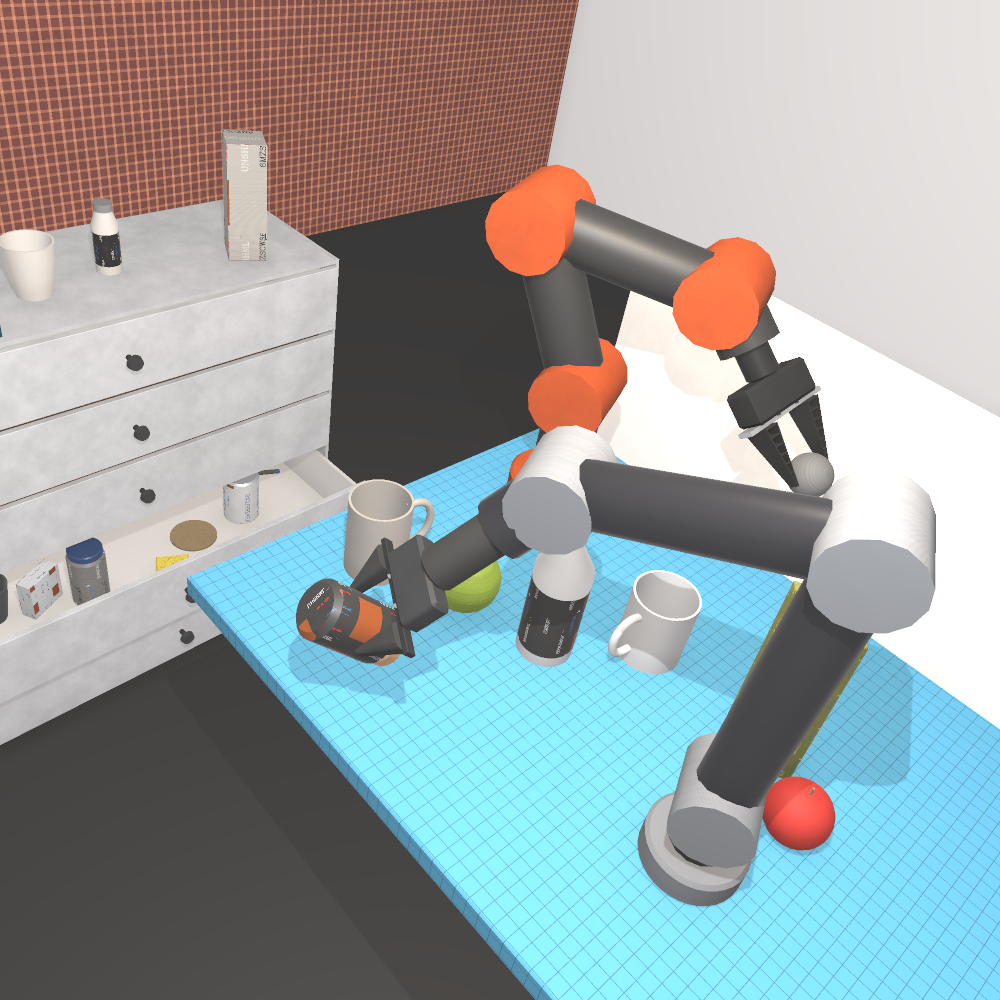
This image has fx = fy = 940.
depth from camera for the jar at 343,619
Reply in plain English. Answer: Somewhere near 862 millimeters.
Looking at this photo, is the bottle at 554,606 or the spot at pixel 665,562 farther from where the picture was taken? Reply in plain English. Answer: Looks like the spot at pixel 665,562.
Please tell me the depth of the ball at 812,474 as seen from the camera. Reply in plain English. Answer: Somewhere near 1129 millimeters.
